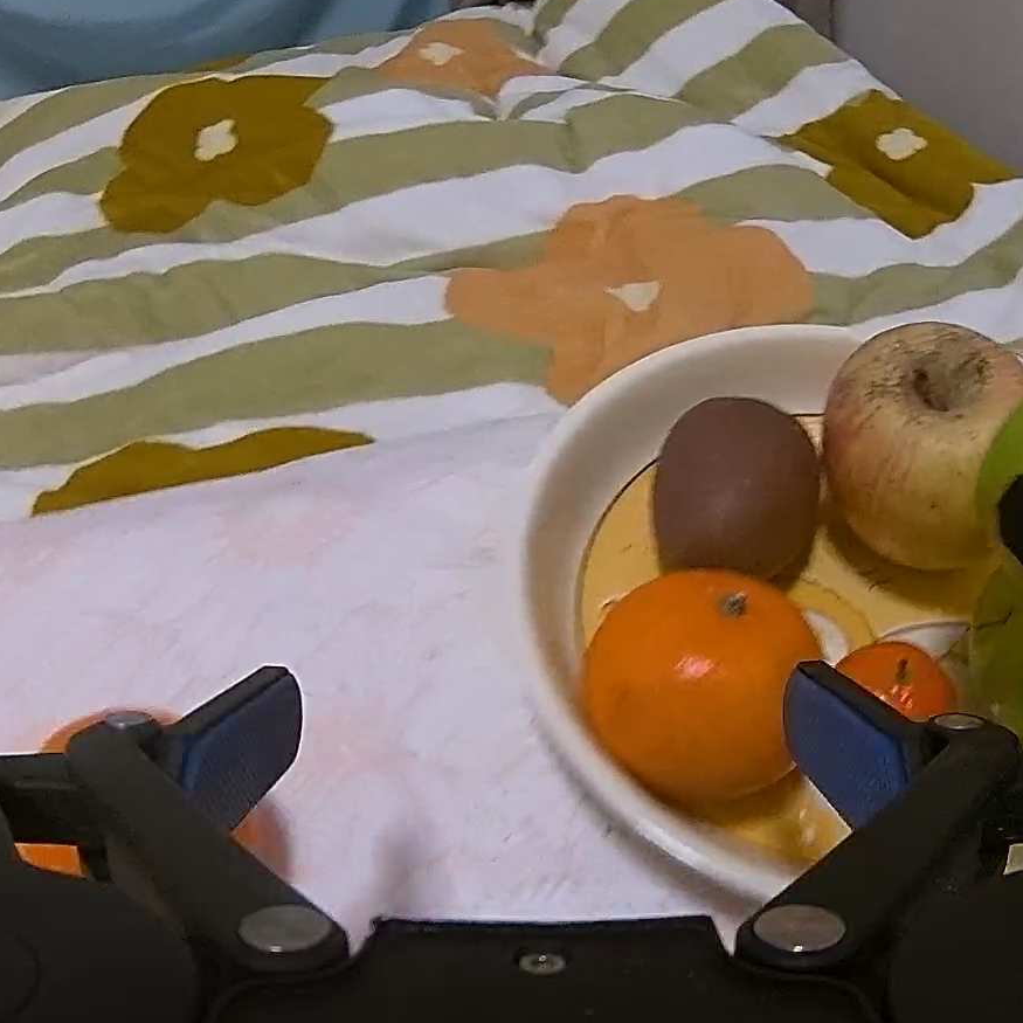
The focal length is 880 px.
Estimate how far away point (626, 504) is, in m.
0.275
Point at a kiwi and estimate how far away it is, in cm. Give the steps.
Pixel: (734, 472)
Edges: (655, 478), (820, 495)
Span in pixels = √((820 - 655)² + (495 - 478)²) = 166 px
Real span ≈ 4.9 cm
Depth = focal length × real span / span in pixels = 880 × 4.9 / 166 = 26.0 cm
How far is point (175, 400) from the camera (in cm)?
60.8
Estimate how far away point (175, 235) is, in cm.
74.1
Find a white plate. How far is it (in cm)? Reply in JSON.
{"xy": [605, 441], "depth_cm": 27.3}
